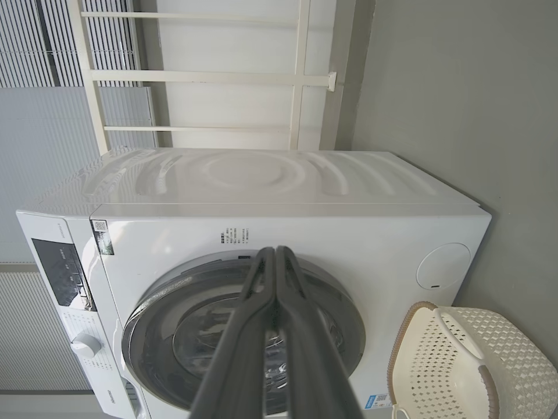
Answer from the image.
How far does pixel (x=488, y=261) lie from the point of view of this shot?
around 0.543 m
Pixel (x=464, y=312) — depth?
around 0.438 m
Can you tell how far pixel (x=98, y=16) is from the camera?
around 0.958 m
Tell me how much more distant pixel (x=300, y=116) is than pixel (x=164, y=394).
around 0.654 m
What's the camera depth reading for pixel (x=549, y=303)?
around 0.428 m
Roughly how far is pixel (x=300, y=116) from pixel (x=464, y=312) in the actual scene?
around 0.917 m
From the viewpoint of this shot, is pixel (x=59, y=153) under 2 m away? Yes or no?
yes
